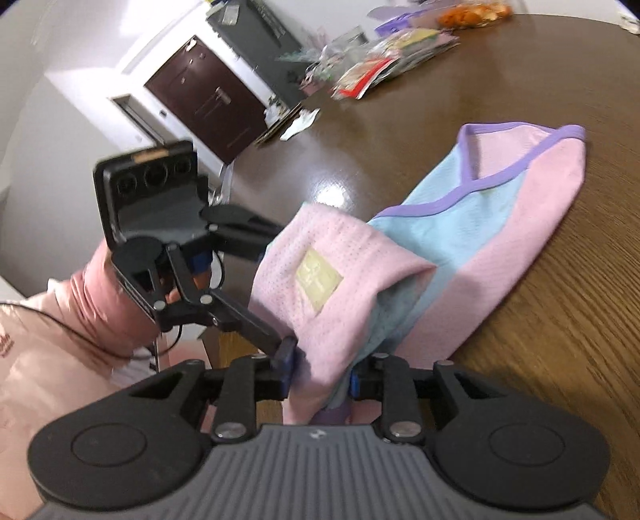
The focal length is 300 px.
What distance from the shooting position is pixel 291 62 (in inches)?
98.80

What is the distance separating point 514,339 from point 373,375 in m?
0.096

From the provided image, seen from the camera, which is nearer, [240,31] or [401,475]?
[401,475]

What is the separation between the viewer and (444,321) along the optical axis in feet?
0.536

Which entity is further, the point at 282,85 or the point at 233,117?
the point at 233,117

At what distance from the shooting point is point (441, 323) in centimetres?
16.4

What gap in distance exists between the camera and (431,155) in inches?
10.66

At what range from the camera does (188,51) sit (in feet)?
10.335

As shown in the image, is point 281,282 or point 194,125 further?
point 194,125

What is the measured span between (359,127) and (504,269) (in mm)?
351

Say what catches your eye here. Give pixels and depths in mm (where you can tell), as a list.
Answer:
- beige label (318, 278)
- dark door (204, 96): 3647 mm

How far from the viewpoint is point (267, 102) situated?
3.810m

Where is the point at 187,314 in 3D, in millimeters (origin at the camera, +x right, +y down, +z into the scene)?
(-83, 28, 172)

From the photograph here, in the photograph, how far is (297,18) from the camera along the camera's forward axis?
5.990 ft

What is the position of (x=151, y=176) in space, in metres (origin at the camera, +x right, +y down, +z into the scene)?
(-0.147, -0.081, 0.220)

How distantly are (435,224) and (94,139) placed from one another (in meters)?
3.372

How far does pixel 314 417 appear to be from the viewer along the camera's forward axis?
0.465 ft

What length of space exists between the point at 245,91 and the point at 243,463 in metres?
4.736
